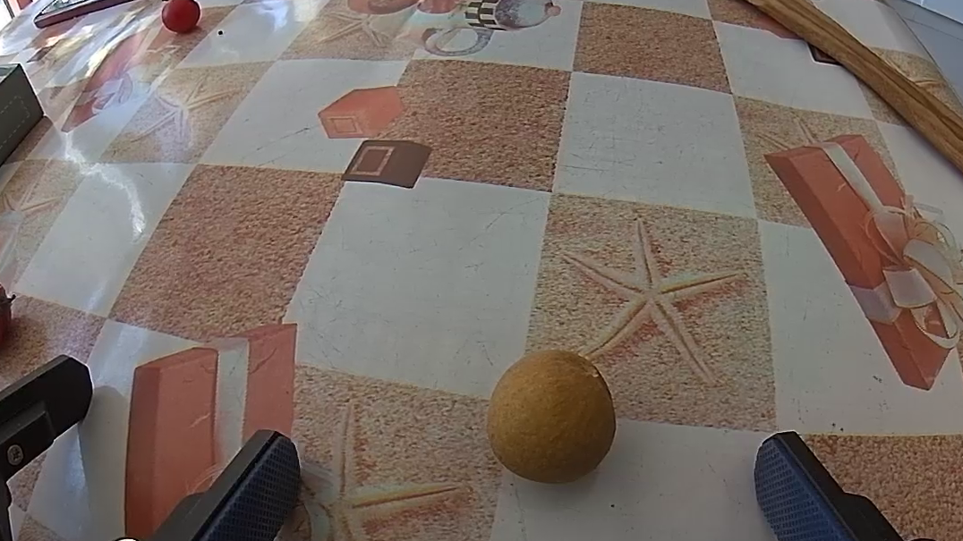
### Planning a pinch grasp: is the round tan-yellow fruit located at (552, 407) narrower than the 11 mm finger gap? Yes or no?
No.

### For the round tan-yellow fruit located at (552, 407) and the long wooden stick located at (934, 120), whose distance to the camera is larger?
From the camera's viewpoint, the farther of the round tan-yellow fruit located at (552, 407) and the long wooden stick located at (934, 120) is the long wooden stick.

